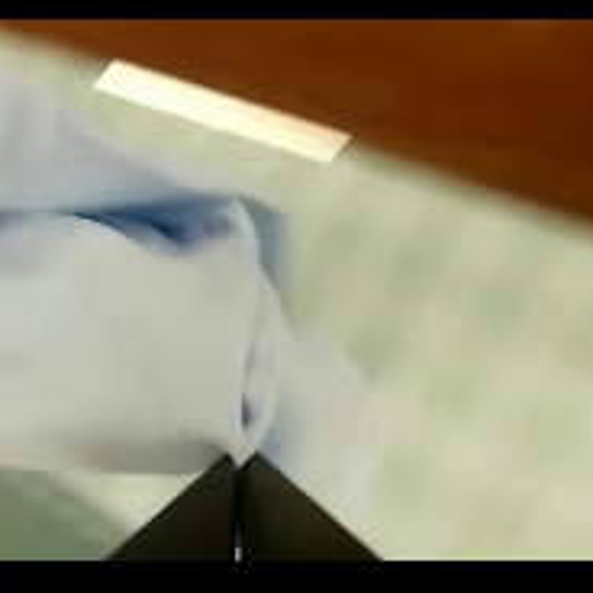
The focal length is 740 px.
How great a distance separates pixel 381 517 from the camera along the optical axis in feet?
1.825

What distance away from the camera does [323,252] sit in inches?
25.96

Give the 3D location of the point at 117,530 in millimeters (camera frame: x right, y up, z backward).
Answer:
(-148, -194, -594)

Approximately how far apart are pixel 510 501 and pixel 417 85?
13.99 inches

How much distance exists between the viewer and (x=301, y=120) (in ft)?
2.371

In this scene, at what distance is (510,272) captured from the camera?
617mm

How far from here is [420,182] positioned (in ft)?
2.203

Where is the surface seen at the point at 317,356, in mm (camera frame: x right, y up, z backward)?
(17, -50, -618)

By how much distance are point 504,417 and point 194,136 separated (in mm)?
400

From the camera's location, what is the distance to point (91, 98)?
787 millimetres

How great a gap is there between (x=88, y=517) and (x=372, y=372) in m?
0.267

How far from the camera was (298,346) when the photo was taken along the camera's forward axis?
623mm

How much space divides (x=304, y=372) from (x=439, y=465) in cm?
12.8

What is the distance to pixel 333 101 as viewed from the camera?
0.701m

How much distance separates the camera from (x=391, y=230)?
2.148 ft

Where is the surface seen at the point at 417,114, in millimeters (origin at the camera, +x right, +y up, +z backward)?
(106, 161, -675)

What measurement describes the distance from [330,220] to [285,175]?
6.8 centimetres

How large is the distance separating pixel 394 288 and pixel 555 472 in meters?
0.189
